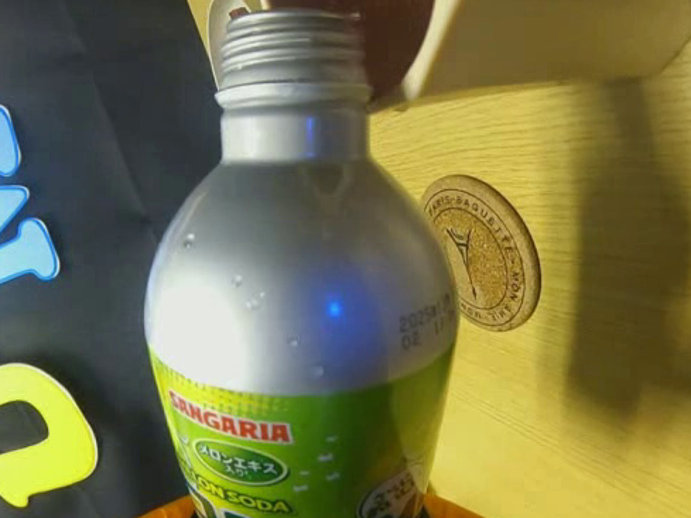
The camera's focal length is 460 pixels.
Depth to the round coaster at pixel x=485, y=254, please.
(a) 235mm (b) 121mm (c) 62mm
Answer:
a
When you look at this picture and think about how far things are from the camera, which would you say is nearer, the spot at x=478, y=342 or the spot at x=310, y=410?
(a) the spot at x=310, y=410 (b) the spot at x=478, y=342
Answer:
a
What is the distance between the camera and the bottle at pixel x=298, y=356?
(a) 114mm (b) 70mm
Answer:
b
how far the spot at x=91, y=308 from the bottle at pixel x=298, y=356
(a) 686mm (b) 1057mm
Answer:
a
